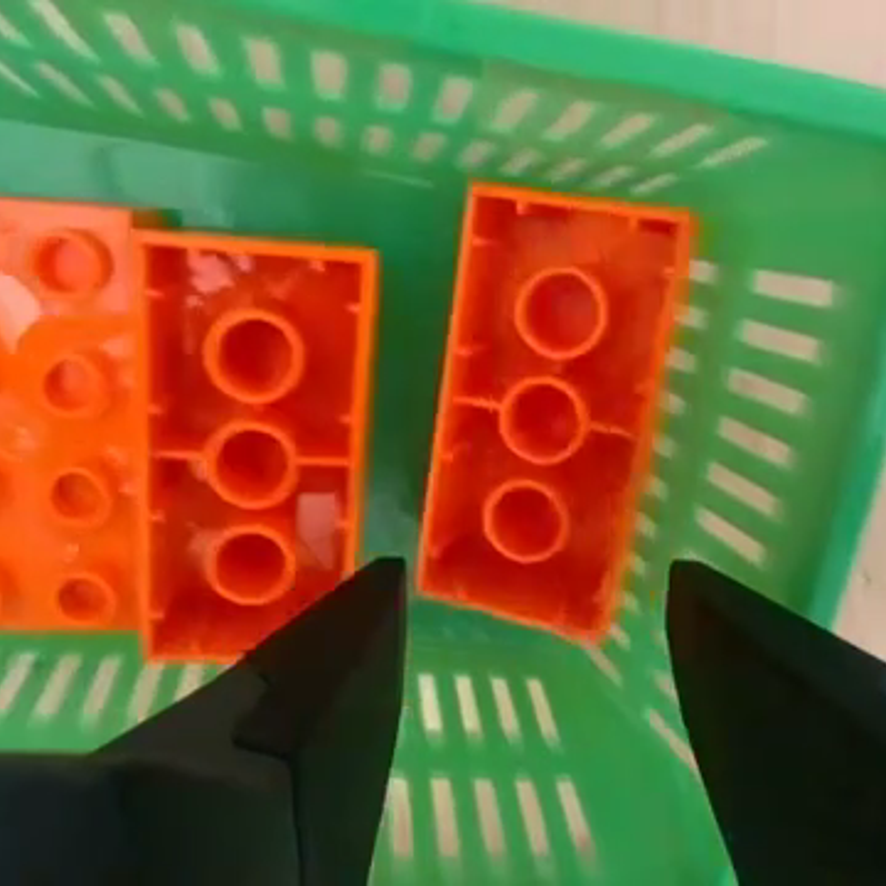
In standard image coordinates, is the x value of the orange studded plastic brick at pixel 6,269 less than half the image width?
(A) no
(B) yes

(B)

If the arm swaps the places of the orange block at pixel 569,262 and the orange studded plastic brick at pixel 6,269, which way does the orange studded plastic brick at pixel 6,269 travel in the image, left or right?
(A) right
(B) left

(A)

